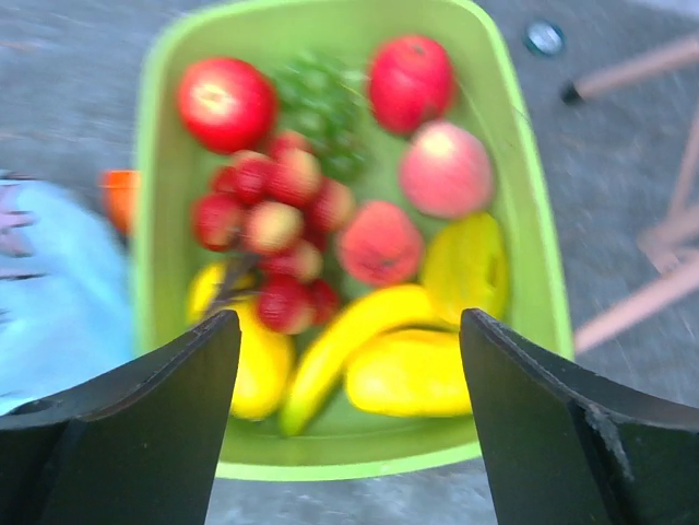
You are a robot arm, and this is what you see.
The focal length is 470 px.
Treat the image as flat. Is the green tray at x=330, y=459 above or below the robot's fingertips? Below.
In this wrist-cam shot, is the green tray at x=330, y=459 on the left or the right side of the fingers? Left!
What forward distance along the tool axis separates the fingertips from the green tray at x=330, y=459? Approx. 0.009 m.
